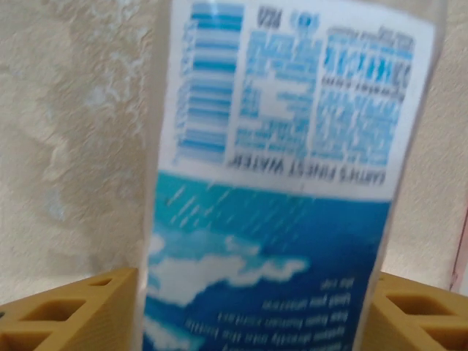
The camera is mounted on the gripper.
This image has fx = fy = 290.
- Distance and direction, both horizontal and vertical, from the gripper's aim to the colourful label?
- 10 millimeters to the right, 62 millimeters up
